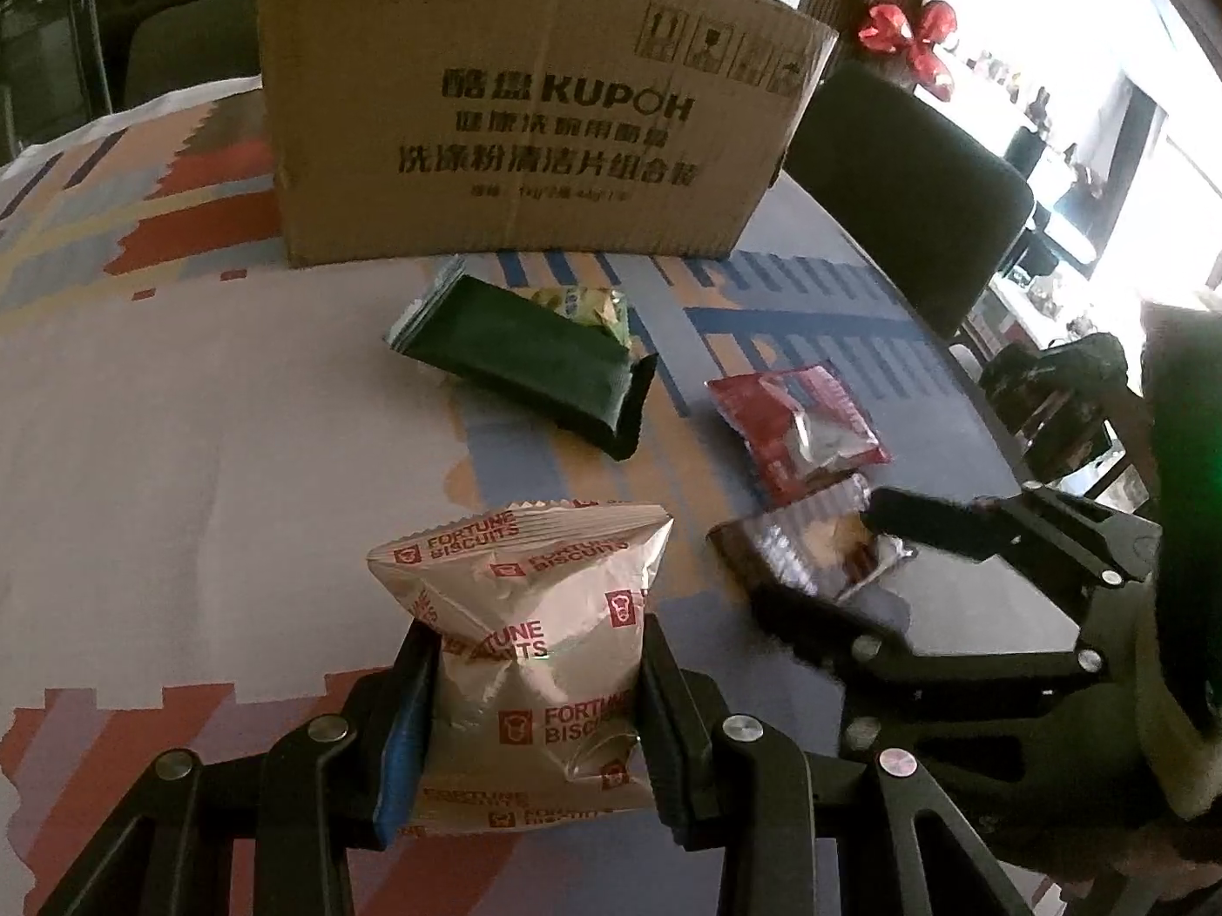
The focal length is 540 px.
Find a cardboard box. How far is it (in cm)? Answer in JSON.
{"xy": [460, 90], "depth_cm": 15.7}
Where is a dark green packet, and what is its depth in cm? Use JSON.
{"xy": [469, 326], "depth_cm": 17.7}
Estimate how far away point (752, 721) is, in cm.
7.8
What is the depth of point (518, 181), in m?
0.201
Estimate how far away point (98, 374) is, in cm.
17.2
